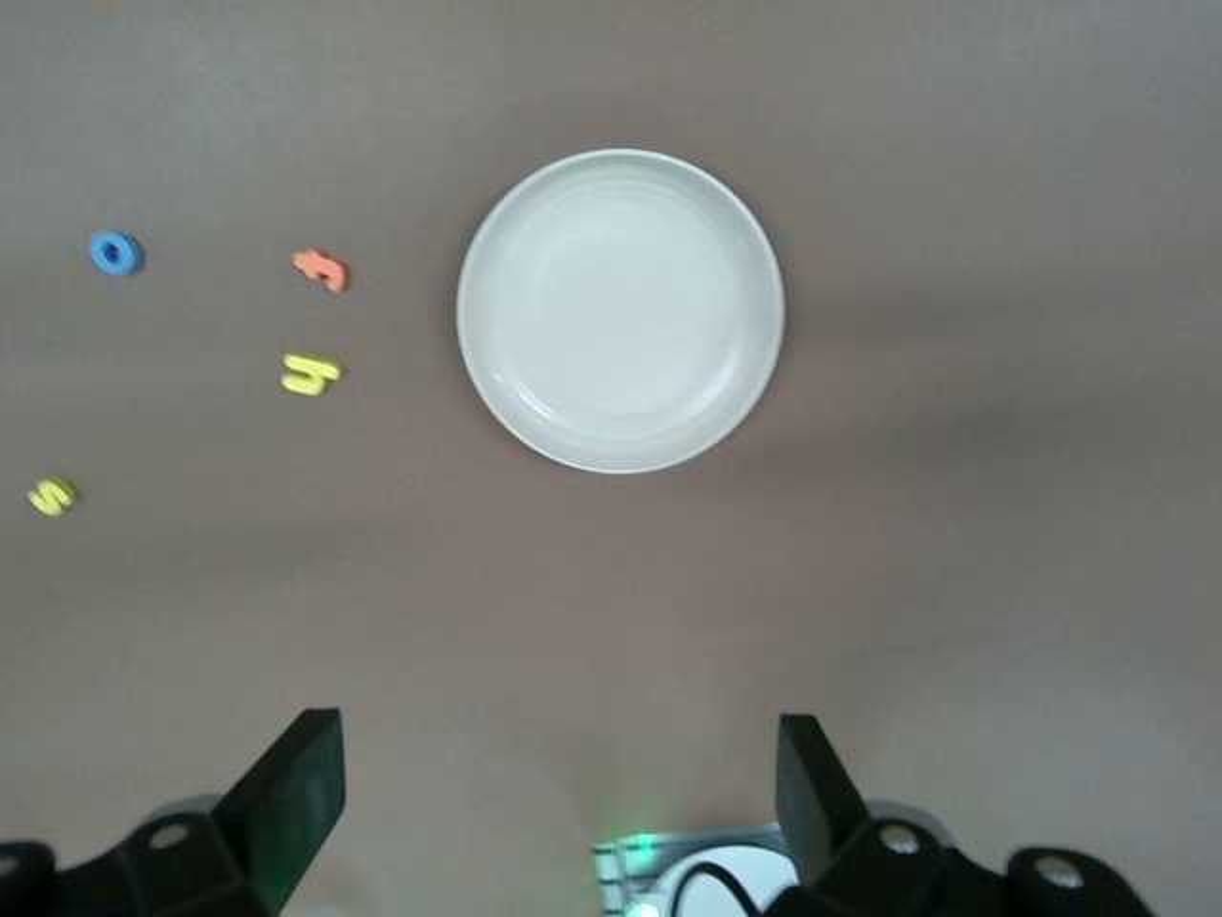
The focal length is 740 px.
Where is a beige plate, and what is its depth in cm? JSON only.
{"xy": [623, 308], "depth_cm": 47.1}
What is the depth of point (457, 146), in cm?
43.7
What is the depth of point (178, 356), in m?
0.480
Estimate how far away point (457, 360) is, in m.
0.484
